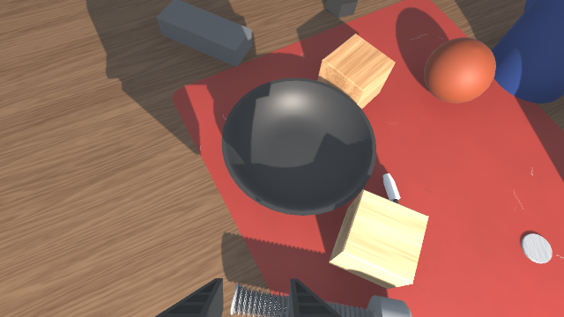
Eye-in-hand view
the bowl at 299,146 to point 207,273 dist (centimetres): 12
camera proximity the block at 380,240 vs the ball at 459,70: block
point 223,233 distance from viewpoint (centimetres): 25
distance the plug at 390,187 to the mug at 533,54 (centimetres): 18
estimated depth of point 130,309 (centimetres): 23
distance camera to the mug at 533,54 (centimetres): 29
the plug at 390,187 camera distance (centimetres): 27
